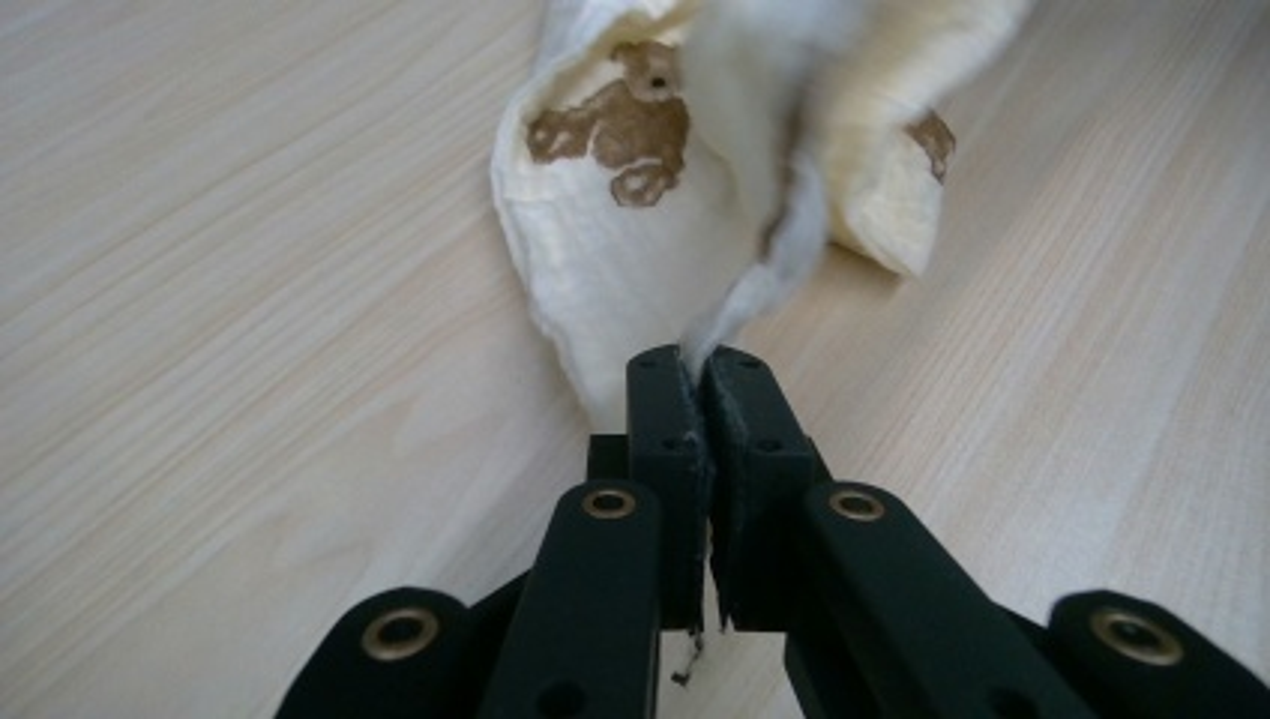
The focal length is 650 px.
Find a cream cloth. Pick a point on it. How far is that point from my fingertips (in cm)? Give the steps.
Where the fingertips would meet: at (690, 403), depth ~ 11.4 cm
Cream cloth: at (654, 169), depth ~ 19.6 cm
Forward = object depth - fingertip depth = 19.6 - 11.4 = 8.2 cm
Right of the fingertips ~ -0.4 cm
Down from the fingertips ~ -6.5 cm
Distance = sqrt(forward**2 + right**2 + down**2) = sqrt(8.2**2 + (-0.4)**2 + (-6.5)**2) = 10.5 cm
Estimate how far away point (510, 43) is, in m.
0.244
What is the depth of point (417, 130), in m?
0.222
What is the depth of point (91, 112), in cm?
23.3
